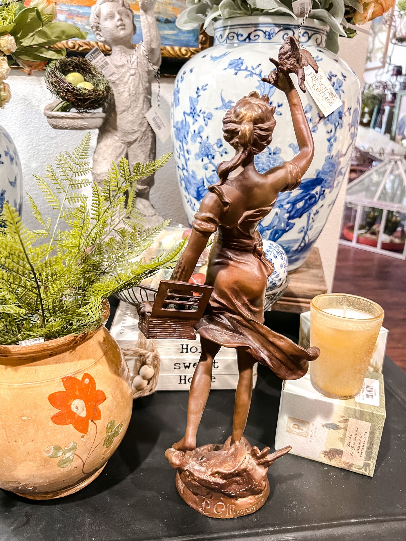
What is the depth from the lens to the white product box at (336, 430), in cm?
55.1
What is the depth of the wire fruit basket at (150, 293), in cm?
66.4
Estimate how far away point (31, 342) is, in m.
0.419
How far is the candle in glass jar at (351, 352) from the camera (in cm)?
54.2
